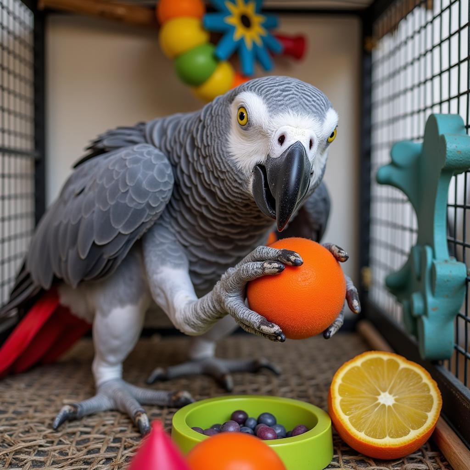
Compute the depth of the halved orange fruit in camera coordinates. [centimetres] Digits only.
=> 50.4
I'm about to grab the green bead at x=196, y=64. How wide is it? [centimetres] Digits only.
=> 4.3
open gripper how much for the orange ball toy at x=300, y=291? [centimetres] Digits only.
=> 6.2
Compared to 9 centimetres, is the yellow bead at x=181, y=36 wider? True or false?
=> False
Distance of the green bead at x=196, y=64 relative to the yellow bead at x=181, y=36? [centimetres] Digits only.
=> 3.0
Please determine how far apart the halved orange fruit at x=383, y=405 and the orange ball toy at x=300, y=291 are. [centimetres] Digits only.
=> 11.1
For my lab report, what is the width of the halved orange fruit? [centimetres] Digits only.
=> 7.6
